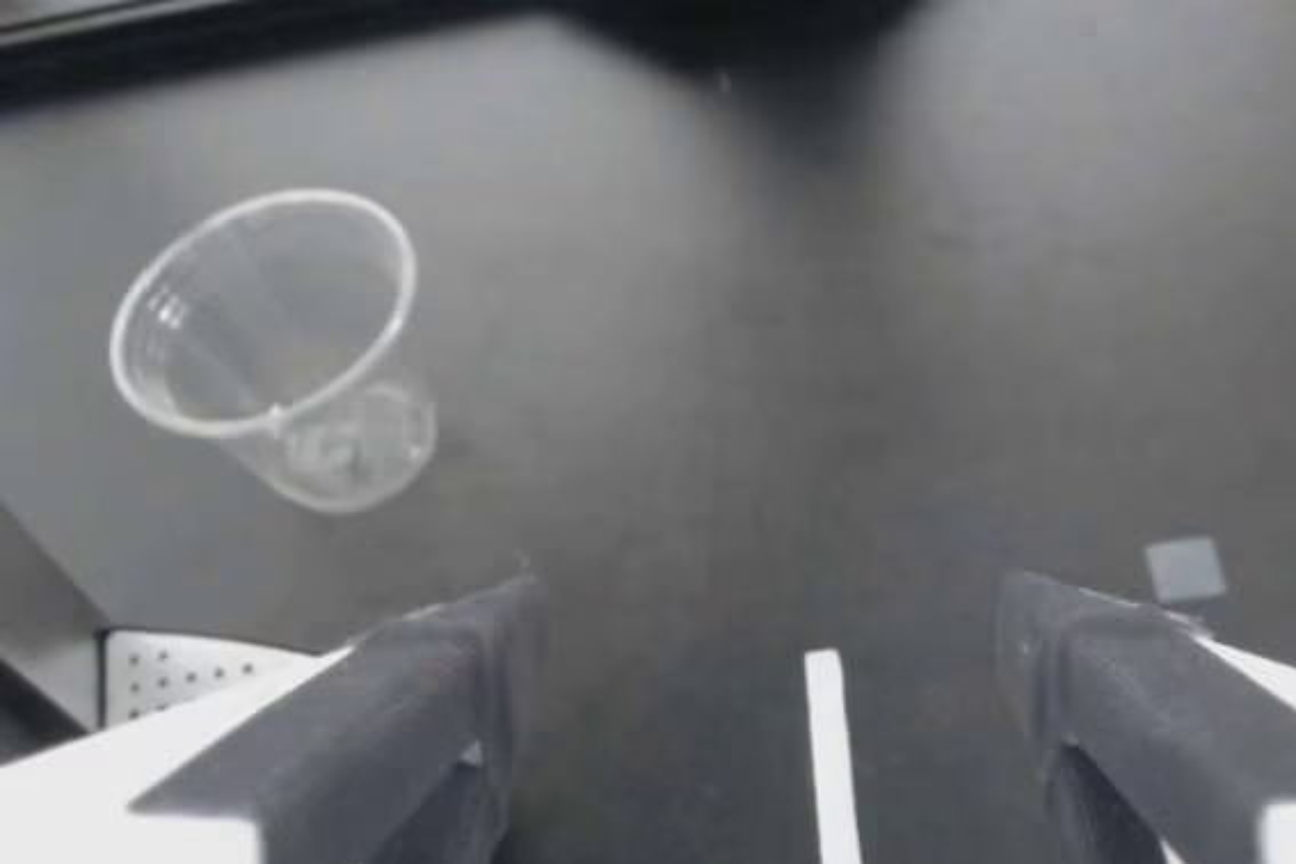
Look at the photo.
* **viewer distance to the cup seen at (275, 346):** 47.4 cm
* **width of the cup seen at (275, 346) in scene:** 8.2 cm
